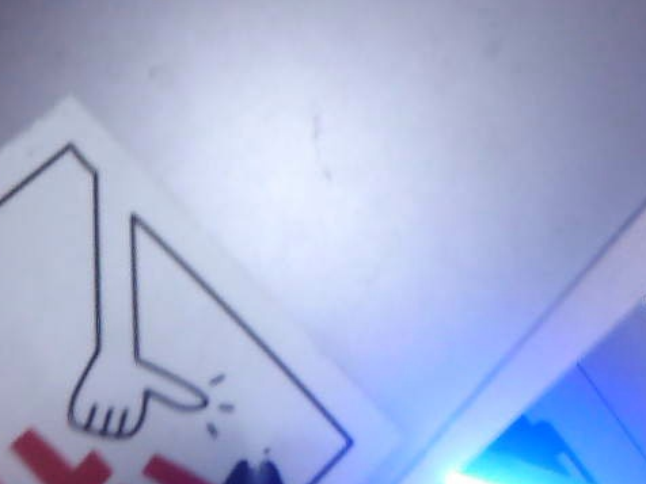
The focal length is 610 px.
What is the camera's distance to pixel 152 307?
5.38 inches

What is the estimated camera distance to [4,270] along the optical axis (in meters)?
0.131

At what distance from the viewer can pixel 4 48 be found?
0.136 meters

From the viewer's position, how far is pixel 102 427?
0.133m

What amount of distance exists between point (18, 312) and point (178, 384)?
0.122 ft

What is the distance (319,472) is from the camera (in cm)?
14.1

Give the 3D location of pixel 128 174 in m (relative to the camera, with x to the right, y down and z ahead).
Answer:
(-0.044, -0.015, 0.137)

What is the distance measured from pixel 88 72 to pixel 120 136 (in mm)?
16

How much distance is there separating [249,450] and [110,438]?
30mm

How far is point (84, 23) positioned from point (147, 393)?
0.279 feet

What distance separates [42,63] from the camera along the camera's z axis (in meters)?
0.137

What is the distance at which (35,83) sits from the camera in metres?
0.136

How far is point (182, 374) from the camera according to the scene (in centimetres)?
13.7

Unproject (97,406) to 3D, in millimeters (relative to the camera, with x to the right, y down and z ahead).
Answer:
(-49, 35, 133)

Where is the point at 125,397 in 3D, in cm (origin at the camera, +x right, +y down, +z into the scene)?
(-4.3, 3.4, 13.4)

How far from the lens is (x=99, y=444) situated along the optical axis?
0.133 metres
